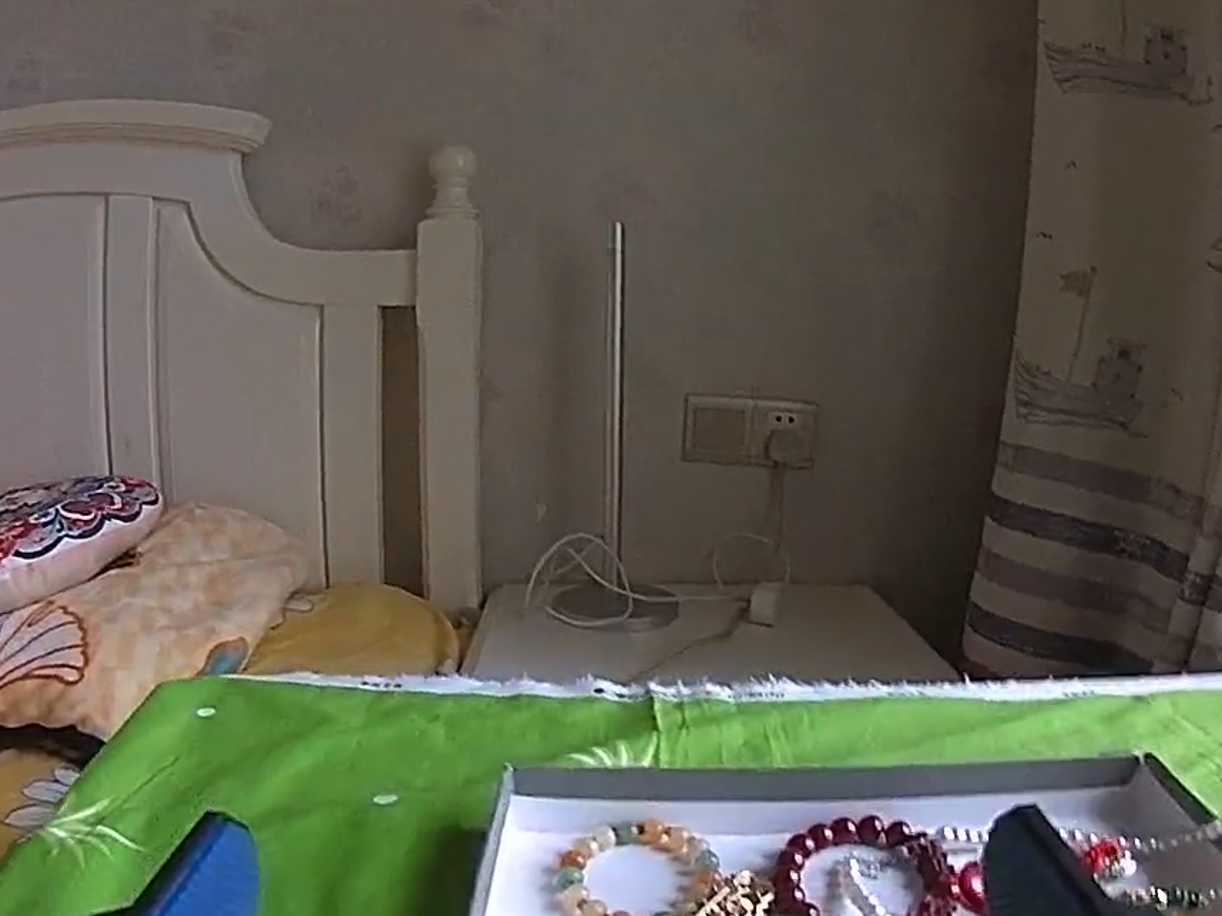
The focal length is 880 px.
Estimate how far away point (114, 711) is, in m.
0.675
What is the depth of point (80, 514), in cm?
81.6
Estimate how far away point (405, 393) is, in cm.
106.1
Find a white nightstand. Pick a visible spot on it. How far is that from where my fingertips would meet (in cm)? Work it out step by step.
Where the fingertips would meet: at (618, 802), depth ≈ 13.1 cm
White nightstand: at (833, 634), depth ≈ 98.5 cm
Ahead = object depth - fingertip depth = 98.5 - 13.1 = 85.4 cm
Right of the fingertips ≈ 24.5 cm
Down from the fingertips ≈ 3.4 cm
Total distance = sqrt(ahead^2 + right^2 + down^2) = sqrt(85.4^2 + 24.5^2 + 3.4^2) = 88.9 cm
